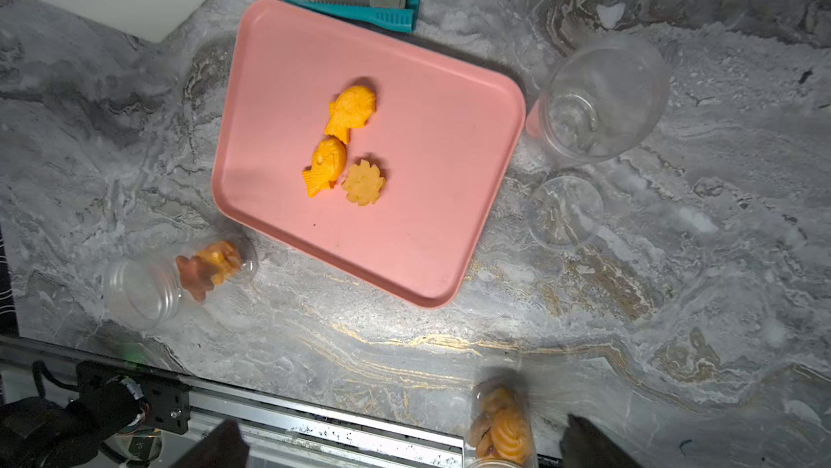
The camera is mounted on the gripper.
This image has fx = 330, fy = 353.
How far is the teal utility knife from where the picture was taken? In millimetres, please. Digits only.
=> 304
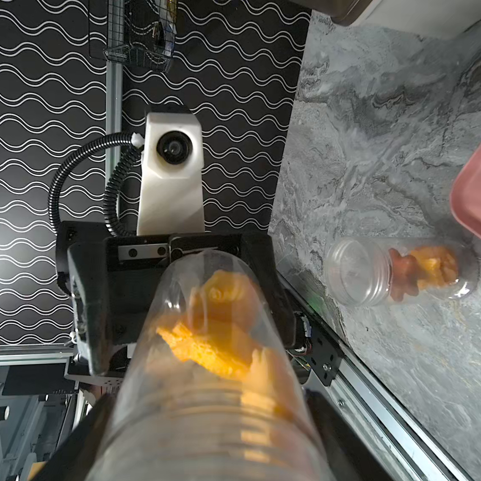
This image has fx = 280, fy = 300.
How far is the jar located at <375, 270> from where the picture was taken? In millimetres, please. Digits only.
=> 252
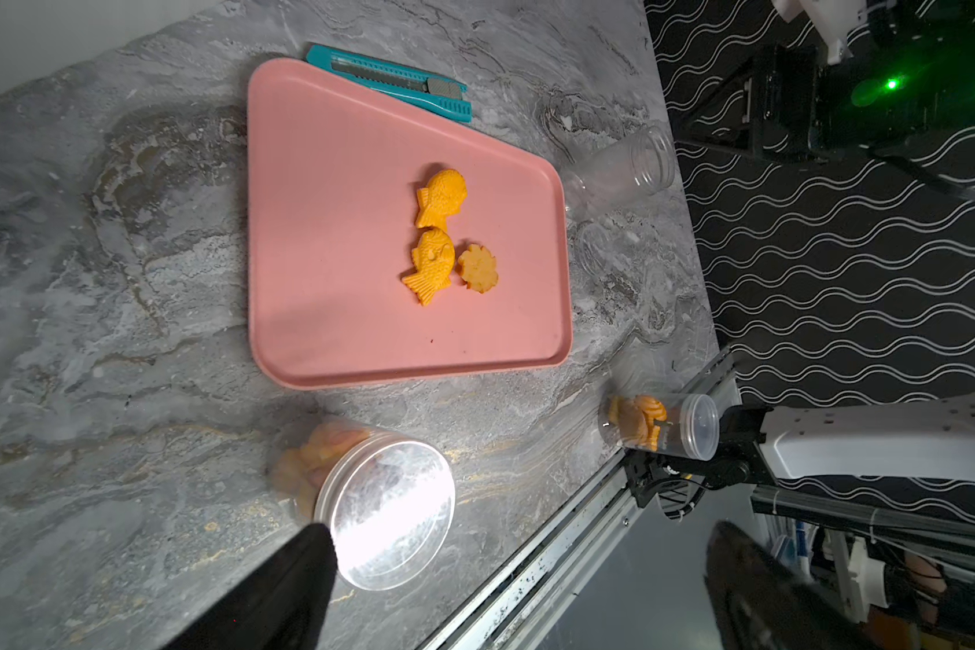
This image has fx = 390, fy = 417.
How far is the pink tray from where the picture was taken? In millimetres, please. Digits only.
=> 302
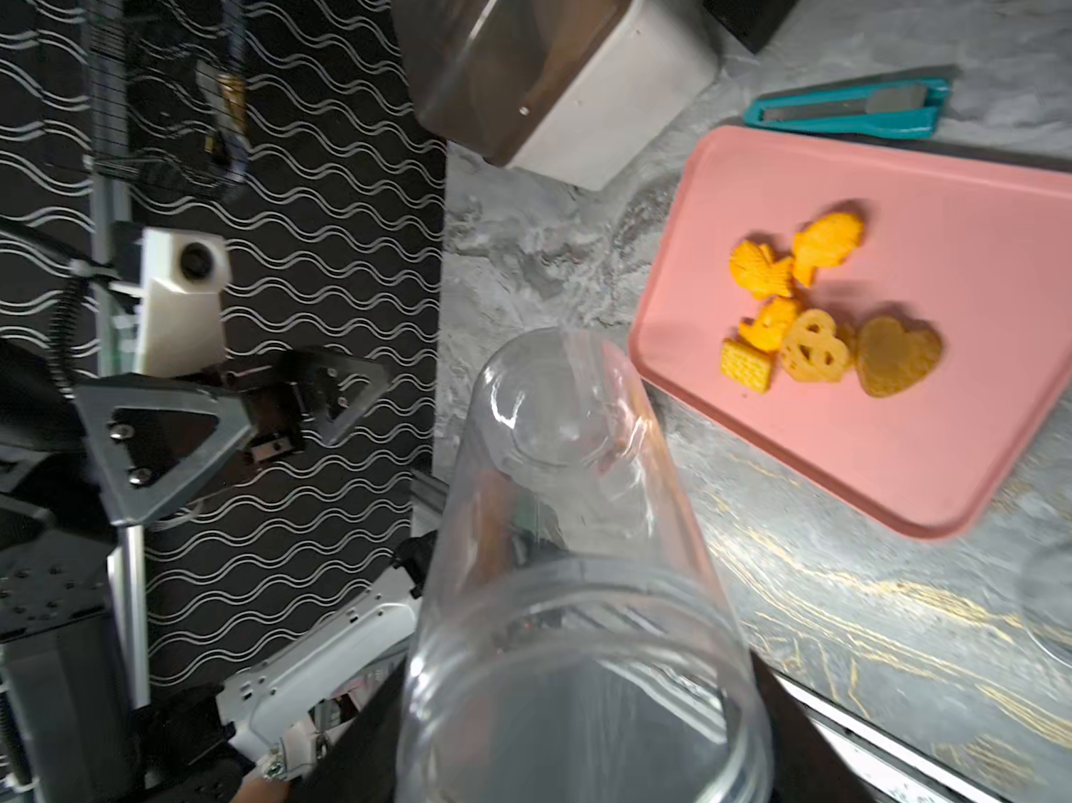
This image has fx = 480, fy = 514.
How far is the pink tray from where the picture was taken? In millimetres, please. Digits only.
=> 293
